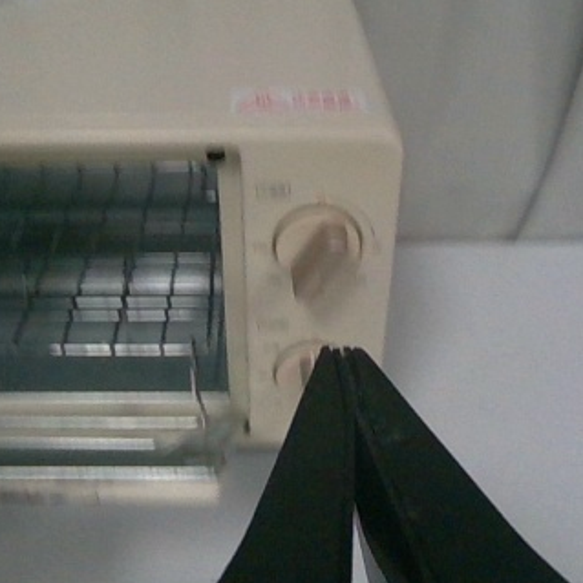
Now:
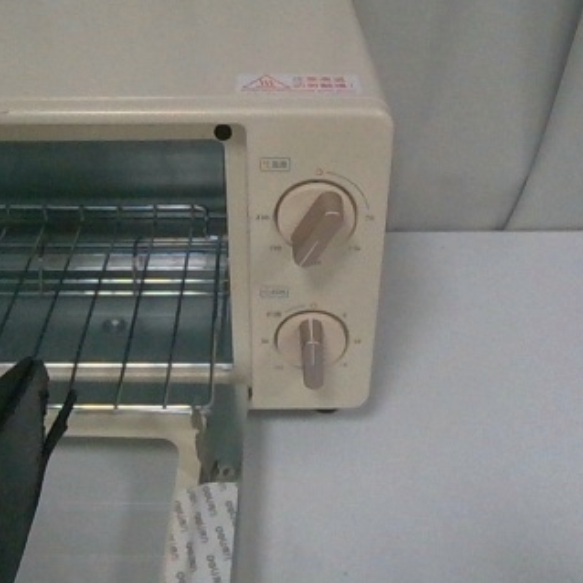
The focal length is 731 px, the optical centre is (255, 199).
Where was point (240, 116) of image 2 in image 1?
[235, 139]
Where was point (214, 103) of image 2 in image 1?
[208, 124]
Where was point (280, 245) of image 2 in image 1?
[279, 276]
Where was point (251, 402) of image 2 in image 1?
[247, 438]
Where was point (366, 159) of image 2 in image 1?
[373, 185]
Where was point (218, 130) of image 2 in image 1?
[211, 153]
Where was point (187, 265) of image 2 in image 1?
[181, 284]
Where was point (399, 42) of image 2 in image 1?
[405, 46]
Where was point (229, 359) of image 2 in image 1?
[224, 389]
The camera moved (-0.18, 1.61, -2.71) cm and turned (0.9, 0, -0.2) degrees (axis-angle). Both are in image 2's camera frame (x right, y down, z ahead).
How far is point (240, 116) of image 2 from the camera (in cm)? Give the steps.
Match in image 1: (235, 139)
Lens distortion: small
Corrected for the turn = (235, 139) rotated by (-0.9, 0, 0.2) degrees = (235, 150)
Parallax in y = 150 - 116 = 34 px
Pixels from centre = 150 - 199 = -49 px
Depth = (focal length * move down - pixels from centre * move ahead) / parallax = (731 * 1.61 - (-49) * (-2.71)) / 34 = (1176.91 - 132.79) / 34 = 1044.12 / 34 = 30.7 cm
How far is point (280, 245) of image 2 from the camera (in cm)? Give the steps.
Match in image 1: (279, 276)
Lens distortion: small
Corrected for the turn = (279, 276) rotated by (-0.9, 0, 0.2) degrees = (279, 288)
Parallax in y = 288 - 245 = 43 px
Pixels from centre = 288 - 199 = 89 px
Depth = (focal length * move down - pixels from centre * move ahead) / parallax = (731 * 1.61 - 89 * (-2.71)) / 43 = (1176.91 - (-241.19)) / 43 = 1418.1 / 43 = 33.0 cm
